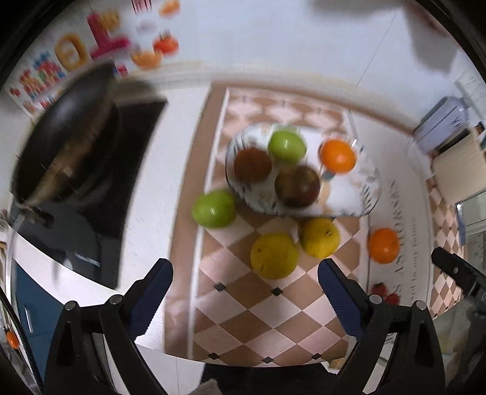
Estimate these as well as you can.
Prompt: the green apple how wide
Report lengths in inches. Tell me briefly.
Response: The green apple: about 2.3 inches.

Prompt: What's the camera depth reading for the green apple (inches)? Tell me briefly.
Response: Around 10.0 inches.

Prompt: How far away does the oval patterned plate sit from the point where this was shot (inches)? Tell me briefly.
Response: 11.0 inches, roughly.

